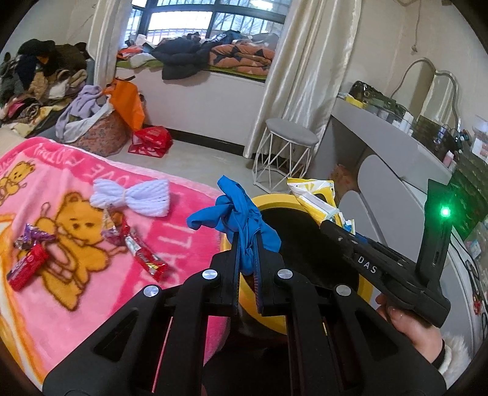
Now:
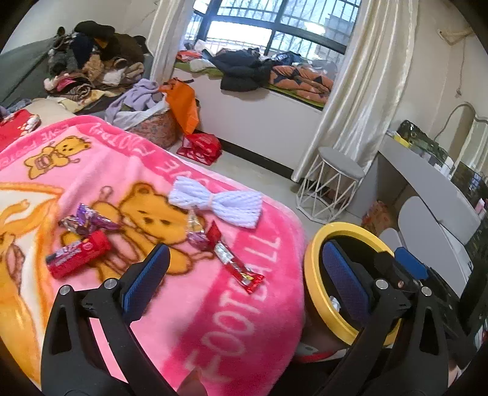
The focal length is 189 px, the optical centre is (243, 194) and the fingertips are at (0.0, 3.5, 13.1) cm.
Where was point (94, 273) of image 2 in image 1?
[40, 281]
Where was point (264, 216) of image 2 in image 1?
[181, 201]
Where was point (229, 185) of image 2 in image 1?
[149, 176]
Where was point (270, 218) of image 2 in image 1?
[187, 203]
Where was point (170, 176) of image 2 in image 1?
[94, 180]
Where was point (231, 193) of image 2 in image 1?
[140, 186]
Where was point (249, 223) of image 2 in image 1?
[157, 211]
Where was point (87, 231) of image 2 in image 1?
[31, 246]
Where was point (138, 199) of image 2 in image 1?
[69, 208]
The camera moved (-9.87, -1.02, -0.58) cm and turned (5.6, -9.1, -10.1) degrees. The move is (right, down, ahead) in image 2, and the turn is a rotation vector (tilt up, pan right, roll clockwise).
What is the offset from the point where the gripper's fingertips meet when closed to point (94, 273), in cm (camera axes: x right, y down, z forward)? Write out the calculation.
Same point in image 1: (40, 281)
Lens distortion: too large to triangulate
Estimated depth ≈ 15.2 cm
Right of the camera ≈ -17.5 cm
Down from the camera ≈ 9.3 cm
From the fingertips = (right, down, depth) - fingertips = (-17.5, 9.3, 15.2) - (0.0, 3.5, 13.1) = (-17.5, 5.8, 2.1) cm
Between the fingers? no
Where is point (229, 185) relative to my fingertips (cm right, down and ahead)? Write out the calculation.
Same point in image 1: (149, 176)
Lens distortion: too large to triangulate
Estimated depth ≈ 37.2 cm
Right of the camera = (x - centre x) × depth / focal length = (229 - 243) × 37.2 / 189 = -2.8 cm
Down from the camera = (y - centre y) × depth / focal length = (185 - 194) × 37.2 / 189 = -1.8 cm
From the fingertips = (right, down, depth) - fingertips = (-2.8, -1.8, 37.2) - (0.0, 3.5, 13.1) = (-2.8, -5.3, 24.1) cm
Between the fingers? no
